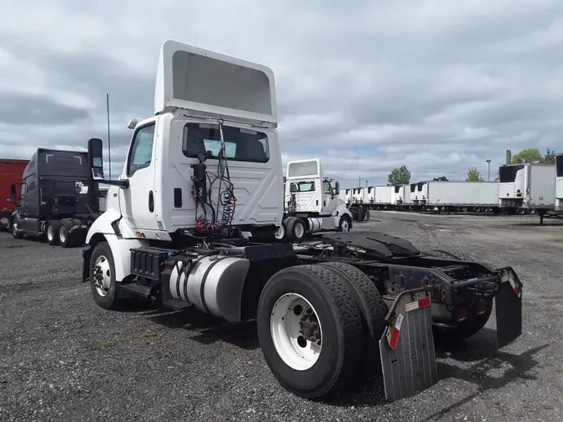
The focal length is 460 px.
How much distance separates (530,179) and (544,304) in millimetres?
23350

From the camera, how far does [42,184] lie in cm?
1675

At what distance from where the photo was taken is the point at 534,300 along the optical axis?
7.05m

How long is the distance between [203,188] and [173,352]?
81.6 inches

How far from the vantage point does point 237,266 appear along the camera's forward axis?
4781 mm

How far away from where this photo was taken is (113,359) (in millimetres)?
4672

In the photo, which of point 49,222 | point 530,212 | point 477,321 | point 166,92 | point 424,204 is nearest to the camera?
point 477,321

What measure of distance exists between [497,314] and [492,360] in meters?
0.81

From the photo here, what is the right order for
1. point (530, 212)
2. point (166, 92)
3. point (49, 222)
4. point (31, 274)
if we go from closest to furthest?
point (166, 92) < point (31, 274) < point (49, 222) < point (530, 212)

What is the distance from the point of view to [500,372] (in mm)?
4223

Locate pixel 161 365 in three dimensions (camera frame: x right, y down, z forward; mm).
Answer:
(-1171, 1509, 4492)

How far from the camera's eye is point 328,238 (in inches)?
199

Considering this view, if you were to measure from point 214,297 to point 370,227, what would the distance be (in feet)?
74.8

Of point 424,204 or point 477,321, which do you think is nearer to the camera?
point 477,321

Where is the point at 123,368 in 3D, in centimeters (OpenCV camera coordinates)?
(-152, 151, 443)

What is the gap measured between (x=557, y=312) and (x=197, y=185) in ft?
17.0

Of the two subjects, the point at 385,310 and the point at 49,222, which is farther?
the point at 49,222

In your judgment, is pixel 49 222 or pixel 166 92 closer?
pixel 166 92

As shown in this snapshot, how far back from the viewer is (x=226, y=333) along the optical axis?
18.2 ft

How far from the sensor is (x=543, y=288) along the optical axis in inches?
312

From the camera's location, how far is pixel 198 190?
19.3 ft

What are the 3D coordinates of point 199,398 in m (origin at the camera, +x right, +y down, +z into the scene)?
(-0.67, 1.53, 3.76)

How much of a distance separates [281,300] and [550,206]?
27865 mm
